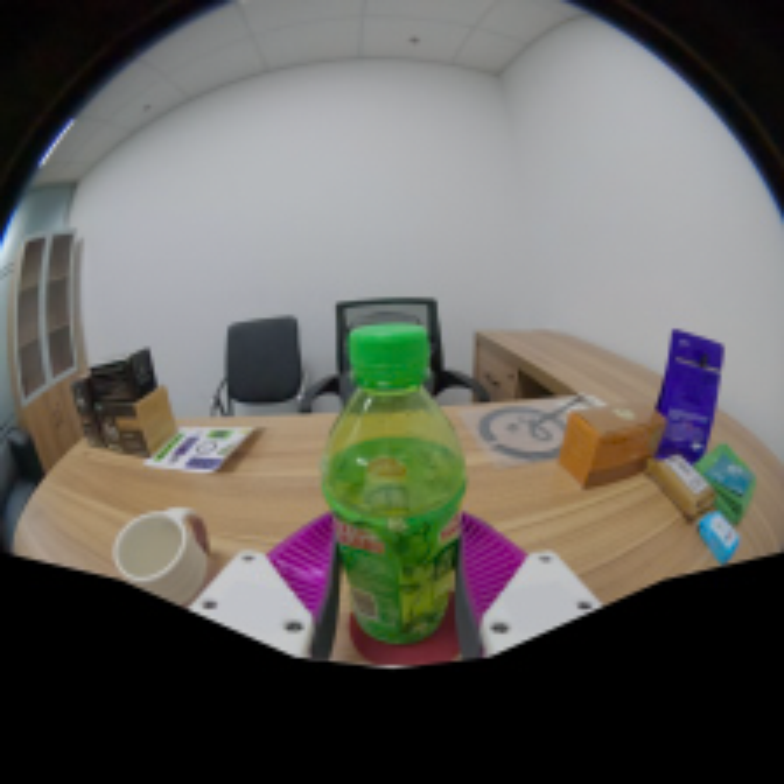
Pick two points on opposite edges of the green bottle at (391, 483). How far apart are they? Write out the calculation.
Real size ≈ 5.0 cm
Opposite edges: (323, 483), (463, 483)
Size in pixels = 463 − 323 = 140 px
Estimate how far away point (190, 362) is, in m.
1.508
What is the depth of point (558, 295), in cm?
128.0
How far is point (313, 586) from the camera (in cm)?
8.3
